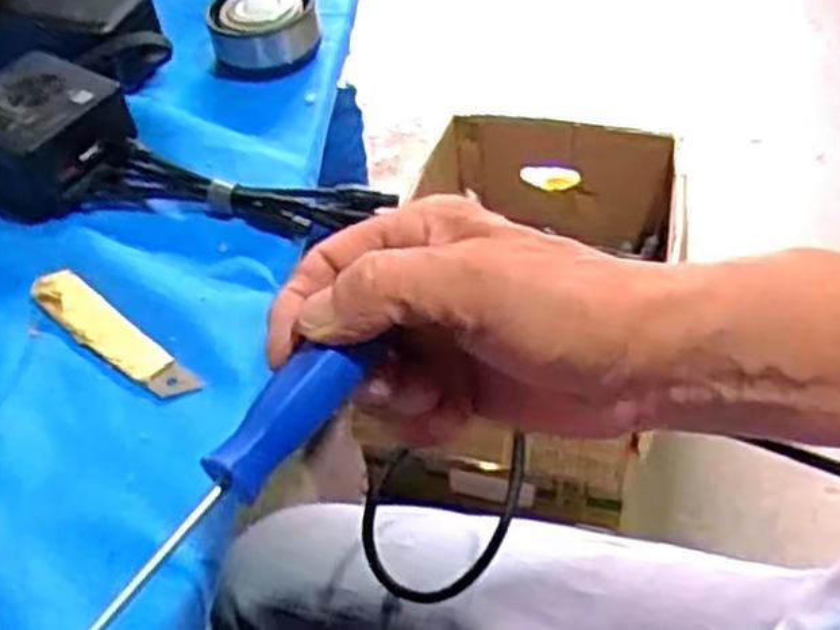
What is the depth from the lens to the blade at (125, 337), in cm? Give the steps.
Opposite edges: (40, 275), (182, 394)
Physical size across the view ~ 8.7 cm
Apparent size = sqrt((182 - 40)**2 + (394 - 275)**2) = 185 px
Focal length ~ 1020 px
Distance = focal length * physical size / apparent size = 1020 * 8.7 / 185 = 48.0 cm
